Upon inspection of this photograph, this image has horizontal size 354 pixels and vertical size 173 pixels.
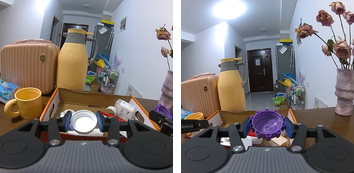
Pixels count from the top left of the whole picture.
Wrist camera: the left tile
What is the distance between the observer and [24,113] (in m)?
0.262

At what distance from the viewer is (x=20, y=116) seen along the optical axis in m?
0.274

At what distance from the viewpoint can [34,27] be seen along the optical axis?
2038 mm

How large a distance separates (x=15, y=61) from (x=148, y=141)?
49.8 cm

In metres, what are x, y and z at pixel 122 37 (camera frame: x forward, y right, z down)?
(1.940, 0.803, -1.088)

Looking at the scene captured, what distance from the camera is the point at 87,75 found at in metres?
2.805

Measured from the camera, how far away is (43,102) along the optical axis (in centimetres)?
39.1

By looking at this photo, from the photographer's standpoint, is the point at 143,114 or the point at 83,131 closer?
the point at 83,131

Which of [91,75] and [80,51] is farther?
[91,75]

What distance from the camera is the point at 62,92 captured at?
391 mm

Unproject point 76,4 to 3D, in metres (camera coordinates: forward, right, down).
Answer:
(2.760, -0.357, -3.079)

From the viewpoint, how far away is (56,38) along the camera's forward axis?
364.0 cm

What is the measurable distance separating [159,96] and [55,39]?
3.946 metres

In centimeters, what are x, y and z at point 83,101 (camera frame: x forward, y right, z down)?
(41.1, -1.1, 6.2)

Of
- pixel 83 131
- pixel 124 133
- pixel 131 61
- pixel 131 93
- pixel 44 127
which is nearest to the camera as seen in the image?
pixel 44 127

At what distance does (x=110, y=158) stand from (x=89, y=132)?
8.9 cm

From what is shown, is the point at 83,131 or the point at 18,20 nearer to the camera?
the point at 83,131

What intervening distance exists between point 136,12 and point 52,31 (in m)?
3.080

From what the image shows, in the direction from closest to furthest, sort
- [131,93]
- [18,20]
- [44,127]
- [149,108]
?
1. [44,127]
2. [149,108]
3. [131,93]
4. [18,20]

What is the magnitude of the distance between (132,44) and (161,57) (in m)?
0.818

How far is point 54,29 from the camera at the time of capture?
338.3 centimetres

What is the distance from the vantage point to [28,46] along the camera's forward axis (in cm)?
33.9

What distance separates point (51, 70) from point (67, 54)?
0.095 metres
